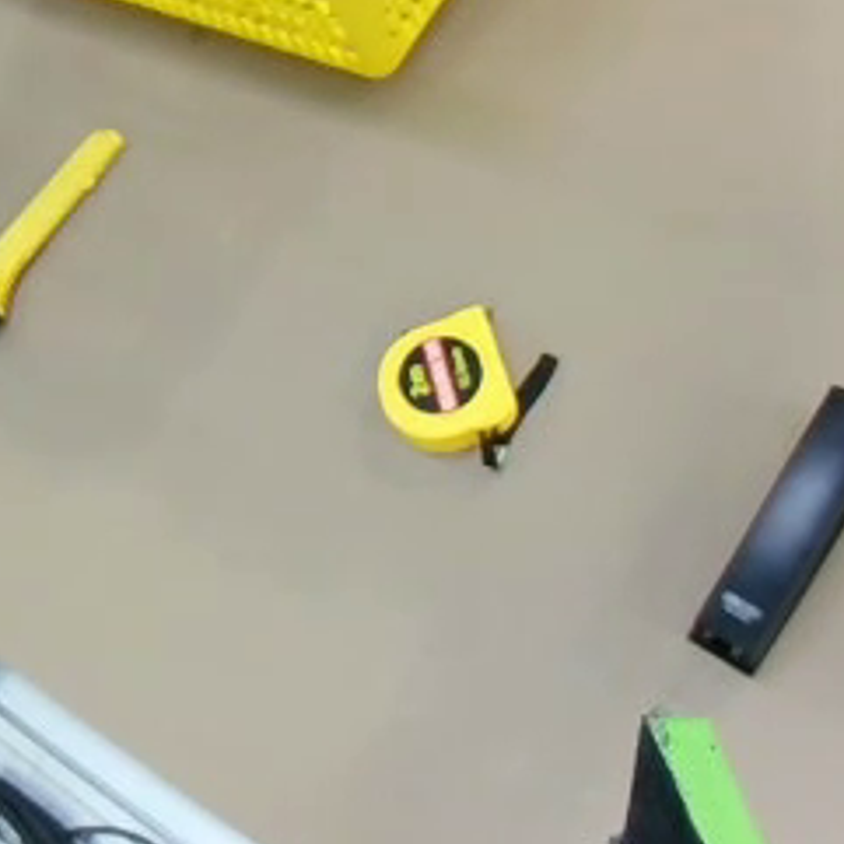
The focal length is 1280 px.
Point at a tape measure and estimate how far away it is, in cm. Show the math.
Location: (450, 386)
Edges: (420, 447), (492, 323)
Size in the image = √((492 - 420)² + (447 - 323)²) = 143 px
Real size ≈ 6.4 cm
Distance = focal length × real size / size in the image = 1280 × 6.4 / 143 = 57.3 cm
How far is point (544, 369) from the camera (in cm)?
58.0
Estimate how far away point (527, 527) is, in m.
0.56
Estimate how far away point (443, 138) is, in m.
0.67
